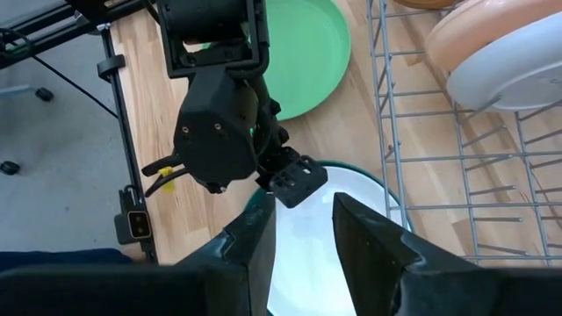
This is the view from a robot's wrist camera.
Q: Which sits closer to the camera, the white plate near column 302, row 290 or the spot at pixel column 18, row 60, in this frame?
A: The white plate near column 302, row 290
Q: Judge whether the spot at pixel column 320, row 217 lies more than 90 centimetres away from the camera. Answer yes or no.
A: No
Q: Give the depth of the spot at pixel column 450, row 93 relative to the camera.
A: 33.8 centimetres
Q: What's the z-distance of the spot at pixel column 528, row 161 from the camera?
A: 39.7 centimetres
